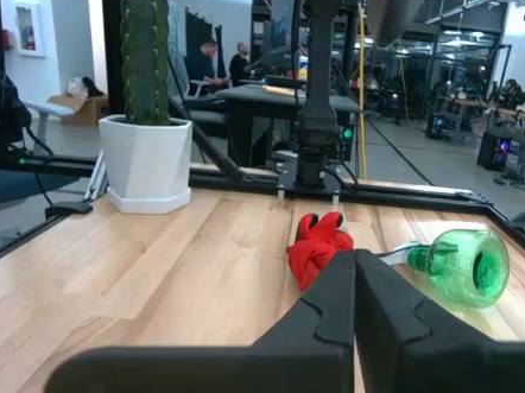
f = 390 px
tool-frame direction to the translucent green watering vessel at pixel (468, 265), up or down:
down
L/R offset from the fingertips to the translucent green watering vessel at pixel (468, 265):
right by 15.4 centimetres
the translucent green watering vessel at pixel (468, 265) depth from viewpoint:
41.7 centimetres
